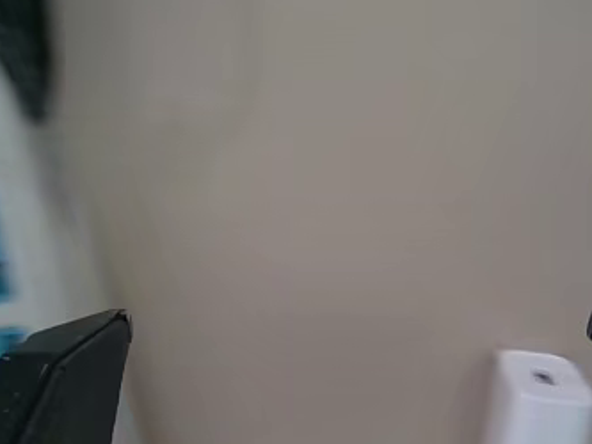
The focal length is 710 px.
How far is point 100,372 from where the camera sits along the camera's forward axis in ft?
0.290

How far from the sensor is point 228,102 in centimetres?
20.6

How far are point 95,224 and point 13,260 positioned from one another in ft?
0.112

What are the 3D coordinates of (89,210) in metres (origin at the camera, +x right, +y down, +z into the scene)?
(-0.064, -0.003, 0.218)

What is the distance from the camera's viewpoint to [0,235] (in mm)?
188

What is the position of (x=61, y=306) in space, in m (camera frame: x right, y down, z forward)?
(-0.066, 0.024, 0.196)

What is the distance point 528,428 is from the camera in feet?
0.593

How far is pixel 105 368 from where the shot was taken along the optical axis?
92mm

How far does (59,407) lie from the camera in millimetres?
73

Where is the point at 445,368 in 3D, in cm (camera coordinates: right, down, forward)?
(4.6, 4.5, 21.4)

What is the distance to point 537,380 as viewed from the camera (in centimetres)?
18.9

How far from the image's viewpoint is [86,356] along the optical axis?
8.2 centimetres

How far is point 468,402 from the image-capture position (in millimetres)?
215
